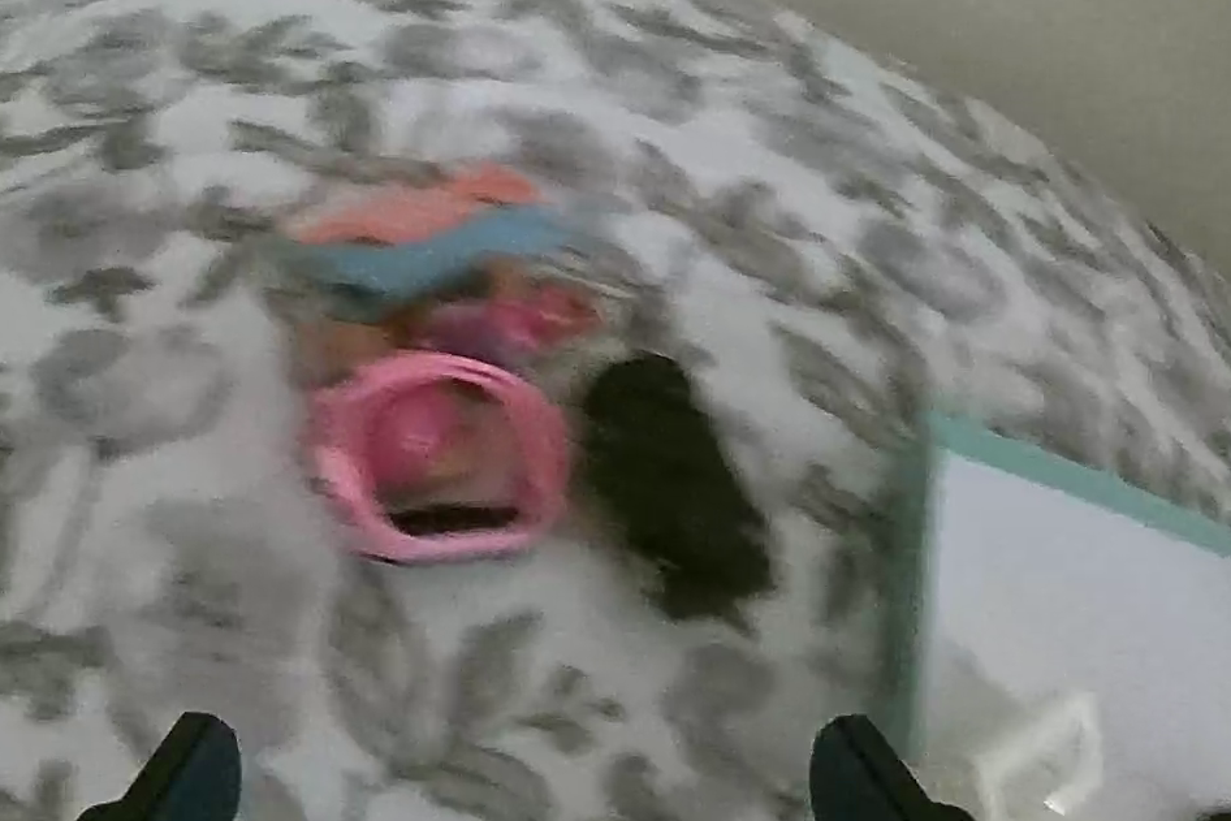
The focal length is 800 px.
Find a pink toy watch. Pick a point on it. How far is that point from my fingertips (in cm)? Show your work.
Where the fingertips would meet: pixel (518, 717), depth ~ 13.1 cm
Pink toy watch: pixel (381, 428), depth ~ 18.9 cm
Ahead = object depth - fingertip depth = 18.9 - 13.1 = 5.8 cm
Right of the fingertips ~ -3.3 cm
Down from the fingertips ~ -5.4 cm
Total distance = sqrt(ahead**2 + right**2 + down**2) = sqrt(5.8**2 + (-3.3)**2 + (-5.4)**2) = 8.6 cm
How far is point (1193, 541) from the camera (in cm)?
22.9
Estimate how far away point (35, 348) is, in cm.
22.2
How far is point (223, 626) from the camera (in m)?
0.199
